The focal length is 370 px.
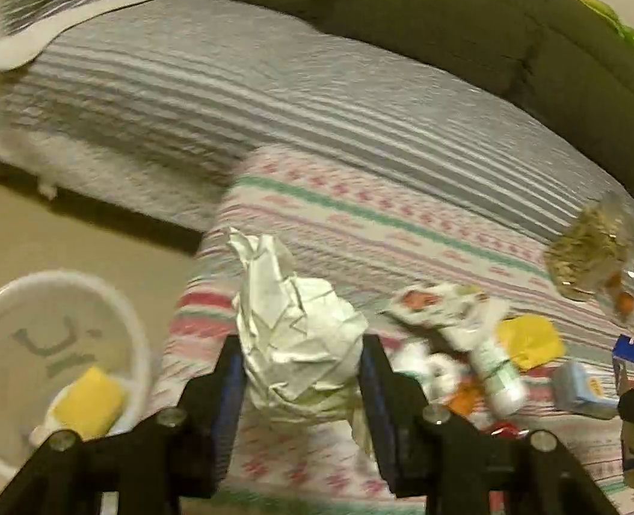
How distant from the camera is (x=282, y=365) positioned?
0.339 ft

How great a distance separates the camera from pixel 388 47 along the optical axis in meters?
0.81

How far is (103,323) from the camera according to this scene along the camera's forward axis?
11.90 inches

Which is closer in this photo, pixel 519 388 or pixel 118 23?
pixel 519 388

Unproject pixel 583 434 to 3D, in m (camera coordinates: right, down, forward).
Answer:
(0.294, 0.193, 0.292)

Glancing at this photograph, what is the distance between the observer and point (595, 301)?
46.5cm

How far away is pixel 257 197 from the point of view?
1.241ft

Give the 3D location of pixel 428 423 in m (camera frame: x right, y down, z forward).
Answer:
(0.025, 0.037, 0.074)

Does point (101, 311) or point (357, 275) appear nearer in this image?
point (101, 311)

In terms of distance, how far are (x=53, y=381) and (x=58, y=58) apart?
48.5 centimetres

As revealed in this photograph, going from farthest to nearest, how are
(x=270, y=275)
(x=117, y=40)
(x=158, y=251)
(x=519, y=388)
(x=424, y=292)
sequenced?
(x=158, y=251), (x=117, y=40), (x=424, y=292), (x=519, y=388), (x=270, y=275)

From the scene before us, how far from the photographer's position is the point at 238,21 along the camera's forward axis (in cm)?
62.2

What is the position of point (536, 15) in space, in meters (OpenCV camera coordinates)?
(0.605, -0.652, 0.711)

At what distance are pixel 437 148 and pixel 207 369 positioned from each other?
41.9cm

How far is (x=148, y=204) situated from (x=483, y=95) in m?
0.78

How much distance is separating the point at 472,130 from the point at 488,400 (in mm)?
444

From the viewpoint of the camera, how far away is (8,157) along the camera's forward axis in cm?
53.0

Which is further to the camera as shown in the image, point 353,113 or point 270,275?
point 353,113

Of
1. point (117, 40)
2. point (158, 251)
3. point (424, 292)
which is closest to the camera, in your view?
point (424, 292)

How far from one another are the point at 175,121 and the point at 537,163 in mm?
598

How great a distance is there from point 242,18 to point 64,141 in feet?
1.42

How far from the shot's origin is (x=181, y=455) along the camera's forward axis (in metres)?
0.07

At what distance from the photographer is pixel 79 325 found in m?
0.31
